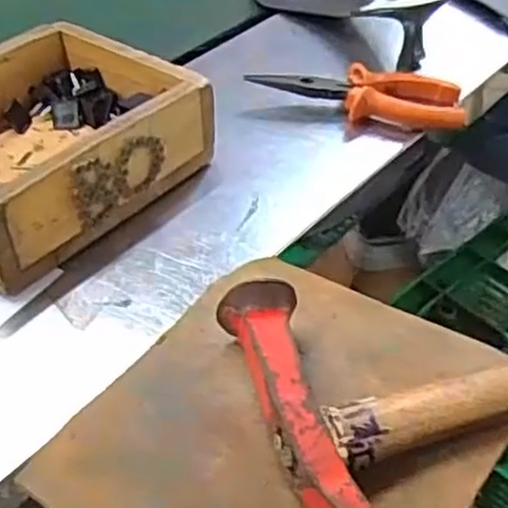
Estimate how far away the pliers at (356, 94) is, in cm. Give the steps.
Edge pixels: (244, 76), (467, 117)
True span across the view: about 16.8 cm
Span in the image = sqrt((467 - 244)^2 + (117 - 76)^2) = 227 px
Focal length: about 720 px
Depth = focal length * true span / span in the image = 720 * 16.8 / 227 = 53.3 cm
